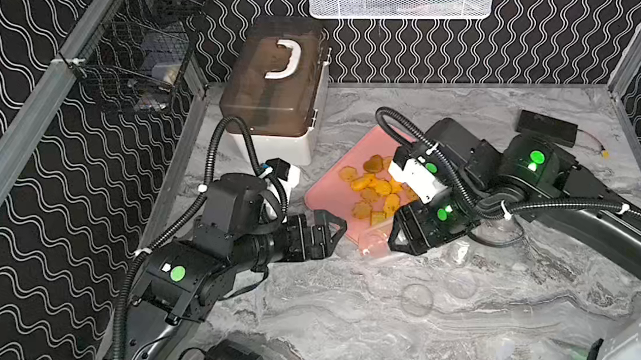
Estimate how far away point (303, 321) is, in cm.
84.2
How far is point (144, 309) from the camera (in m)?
0.45
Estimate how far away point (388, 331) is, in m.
0.83
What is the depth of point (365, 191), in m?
1.00
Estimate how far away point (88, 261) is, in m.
0.81
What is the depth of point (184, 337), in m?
0.51
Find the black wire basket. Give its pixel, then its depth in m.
(133, 44), 0.956 m
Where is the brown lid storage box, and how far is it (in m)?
(274, 86), 1.087 m
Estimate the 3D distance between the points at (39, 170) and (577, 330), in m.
0.97
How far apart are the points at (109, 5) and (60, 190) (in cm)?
34.5
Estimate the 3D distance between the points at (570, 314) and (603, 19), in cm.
71.0
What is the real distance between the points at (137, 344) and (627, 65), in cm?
122.4
